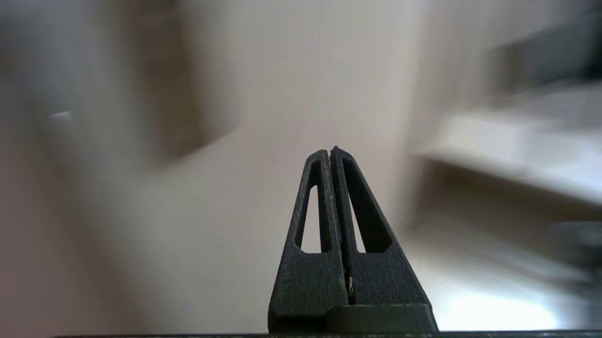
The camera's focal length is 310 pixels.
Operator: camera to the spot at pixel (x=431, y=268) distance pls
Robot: Around 106.6 cm.
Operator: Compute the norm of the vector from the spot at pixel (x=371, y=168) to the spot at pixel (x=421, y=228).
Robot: 62.0 cm
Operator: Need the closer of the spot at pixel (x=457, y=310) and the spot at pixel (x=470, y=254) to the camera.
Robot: The spot at pixel (x=457, y=310) is closer.
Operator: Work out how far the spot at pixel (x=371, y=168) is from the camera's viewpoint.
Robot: That's 70.8 cm.
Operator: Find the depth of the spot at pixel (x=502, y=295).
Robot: Its depth is about 98.1 cm.
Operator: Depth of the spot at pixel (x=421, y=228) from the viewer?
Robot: Somewhere near 119.7 cm.
